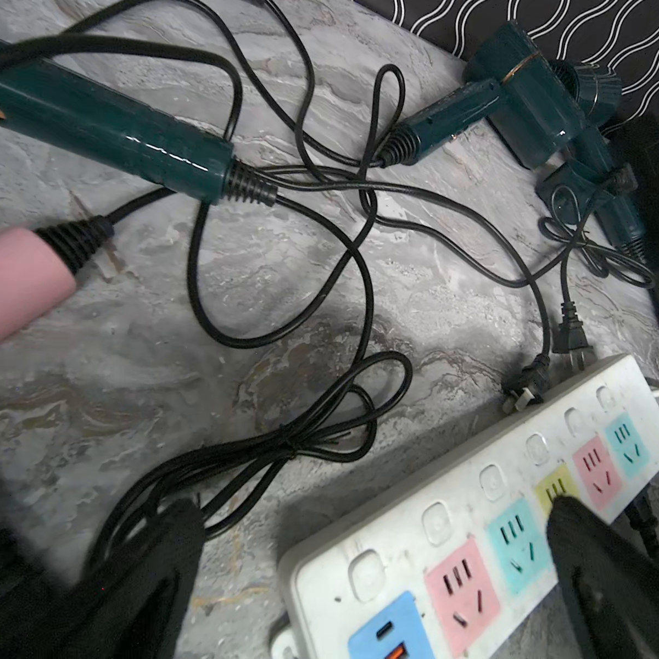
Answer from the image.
Numbering the items starting from the image's right edge, which gets number 1, the plug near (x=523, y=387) or the white power strip?
the plug
Suppose the picture is rotated 180 degrees. Which side of the gripper would the plug then be on, right or left?
left
If your eyes travel down the frame, which of the plug or the white power strip is the final one they meet?
the white power strip
Towing the plug and the white power strip away from the lens together, is the white power strip the trailing one?
yes
